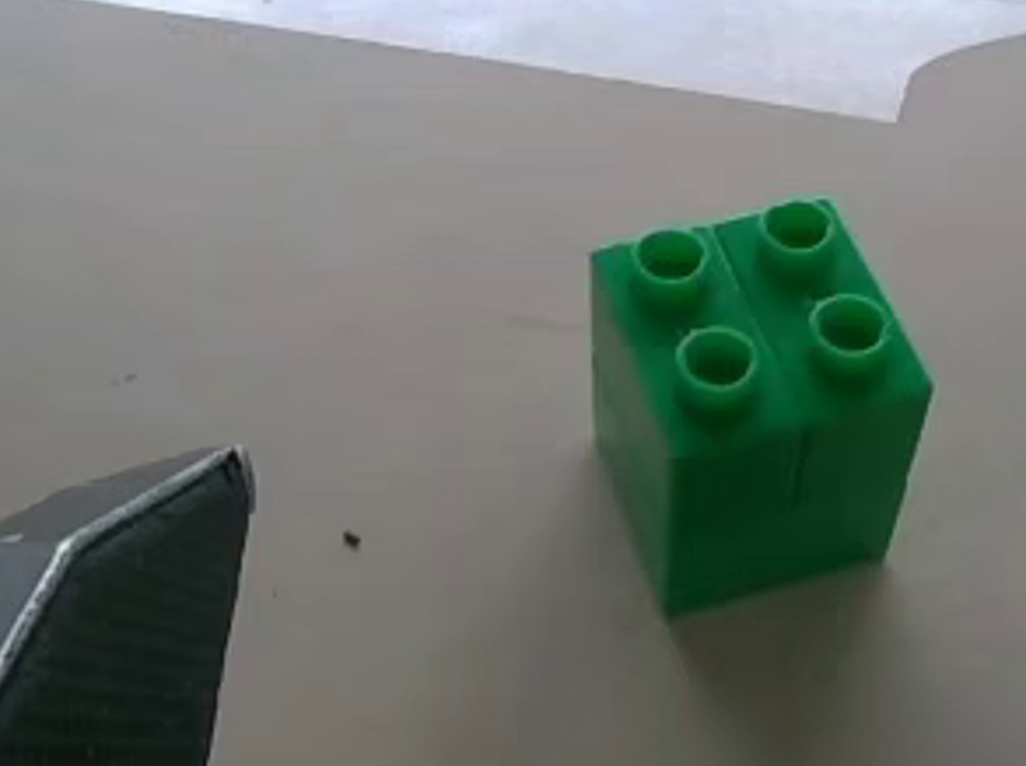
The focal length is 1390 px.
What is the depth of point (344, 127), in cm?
23.1
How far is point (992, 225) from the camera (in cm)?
21.1
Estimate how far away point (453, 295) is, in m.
0.204
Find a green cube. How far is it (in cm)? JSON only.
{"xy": [758, 369], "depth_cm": 14.4}
